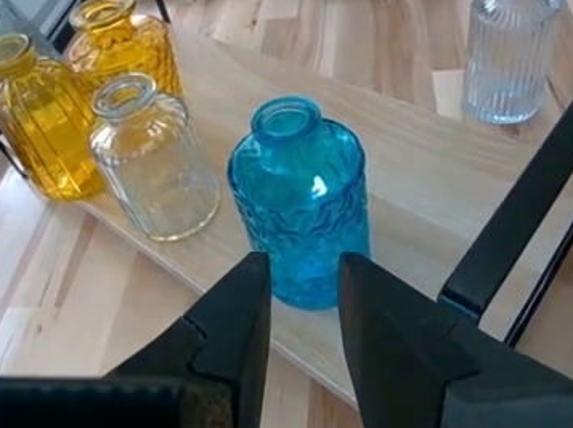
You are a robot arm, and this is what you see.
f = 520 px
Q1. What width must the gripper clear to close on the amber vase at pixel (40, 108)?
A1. about 5 cm

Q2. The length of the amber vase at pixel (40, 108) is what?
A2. about 12 cm

